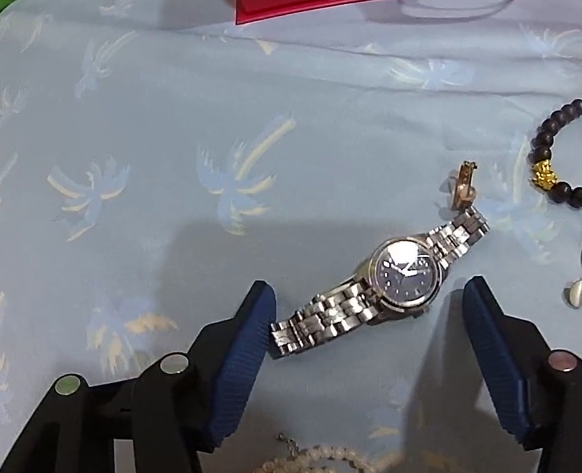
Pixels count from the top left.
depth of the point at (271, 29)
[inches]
7.6 inches
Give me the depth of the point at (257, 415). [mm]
118 millimeters
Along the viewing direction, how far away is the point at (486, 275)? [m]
0.121 meters
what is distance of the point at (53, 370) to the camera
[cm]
13.5 centimeters
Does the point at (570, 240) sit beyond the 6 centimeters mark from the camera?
Yes
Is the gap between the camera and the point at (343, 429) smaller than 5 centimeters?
No
